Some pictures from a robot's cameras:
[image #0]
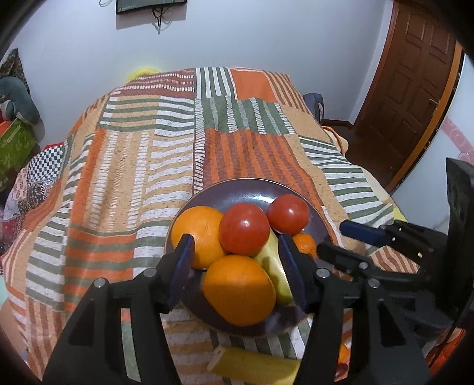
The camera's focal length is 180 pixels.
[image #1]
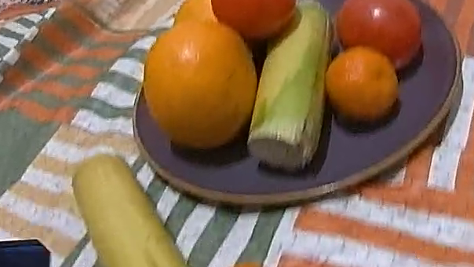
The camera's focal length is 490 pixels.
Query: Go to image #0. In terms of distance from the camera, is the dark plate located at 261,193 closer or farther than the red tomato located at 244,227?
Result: farther
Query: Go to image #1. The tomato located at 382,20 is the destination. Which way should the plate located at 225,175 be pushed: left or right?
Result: right
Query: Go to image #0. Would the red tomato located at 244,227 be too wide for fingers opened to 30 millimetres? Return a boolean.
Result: True
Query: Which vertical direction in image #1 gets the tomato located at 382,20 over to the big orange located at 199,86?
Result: down
